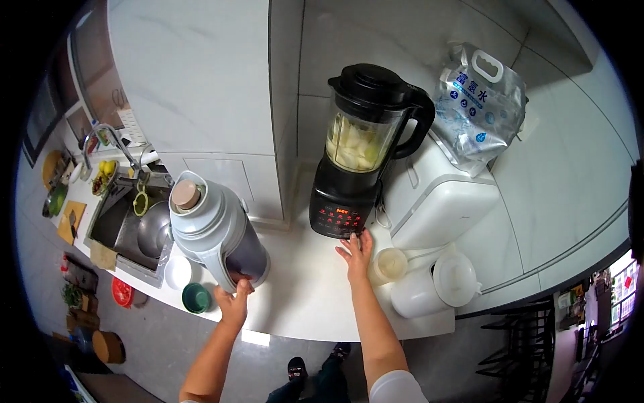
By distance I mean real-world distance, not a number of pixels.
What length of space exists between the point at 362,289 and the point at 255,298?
305mm

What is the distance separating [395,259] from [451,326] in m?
0.346

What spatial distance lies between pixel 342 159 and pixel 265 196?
0.249m

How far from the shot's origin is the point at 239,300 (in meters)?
0.321

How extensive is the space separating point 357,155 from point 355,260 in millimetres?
276

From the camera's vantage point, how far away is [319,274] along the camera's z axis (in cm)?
58.3

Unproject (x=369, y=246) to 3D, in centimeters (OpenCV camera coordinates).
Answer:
(11.0, 10.3, 58.8)

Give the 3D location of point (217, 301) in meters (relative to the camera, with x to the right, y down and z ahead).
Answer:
(-0.215, 0.171, 0.322)

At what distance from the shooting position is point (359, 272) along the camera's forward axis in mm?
520

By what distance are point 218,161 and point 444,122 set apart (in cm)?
66.8

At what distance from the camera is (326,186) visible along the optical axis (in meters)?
0.532

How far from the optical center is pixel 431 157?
44.2 cm

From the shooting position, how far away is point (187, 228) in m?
0.257

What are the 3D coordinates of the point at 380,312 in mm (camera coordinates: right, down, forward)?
(111, 227, 416)

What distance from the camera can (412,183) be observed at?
0.501 meters

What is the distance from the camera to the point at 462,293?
14.06 inches

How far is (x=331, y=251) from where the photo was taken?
624 millimetres
